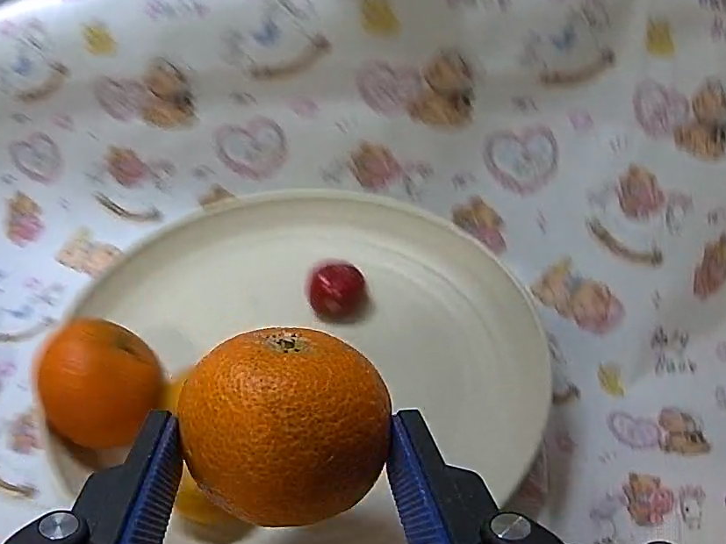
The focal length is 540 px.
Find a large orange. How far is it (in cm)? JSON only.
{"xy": [285, 427], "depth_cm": 10.3}
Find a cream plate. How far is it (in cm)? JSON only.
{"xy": [469, 288], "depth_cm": 22.2}
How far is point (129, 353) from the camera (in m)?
0.18
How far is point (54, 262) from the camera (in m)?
0.29
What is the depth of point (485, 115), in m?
0.22
